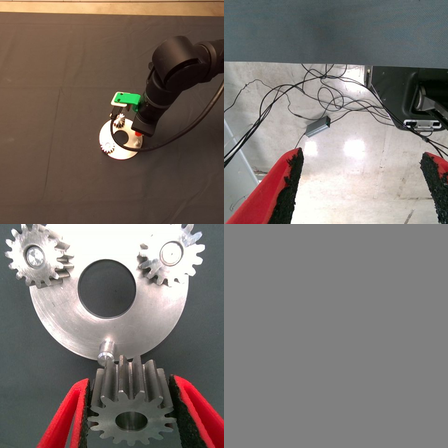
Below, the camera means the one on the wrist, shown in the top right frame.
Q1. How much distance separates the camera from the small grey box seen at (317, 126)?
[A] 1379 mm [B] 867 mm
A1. A

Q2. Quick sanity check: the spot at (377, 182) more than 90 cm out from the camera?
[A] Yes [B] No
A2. A

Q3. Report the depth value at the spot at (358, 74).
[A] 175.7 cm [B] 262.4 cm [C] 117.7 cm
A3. C

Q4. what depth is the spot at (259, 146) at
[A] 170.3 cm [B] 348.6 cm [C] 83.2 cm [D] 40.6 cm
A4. A

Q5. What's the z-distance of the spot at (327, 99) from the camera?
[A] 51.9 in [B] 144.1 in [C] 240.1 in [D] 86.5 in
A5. A

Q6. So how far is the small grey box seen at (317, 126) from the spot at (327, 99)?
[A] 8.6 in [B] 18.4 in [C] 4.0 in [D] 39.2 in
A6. A

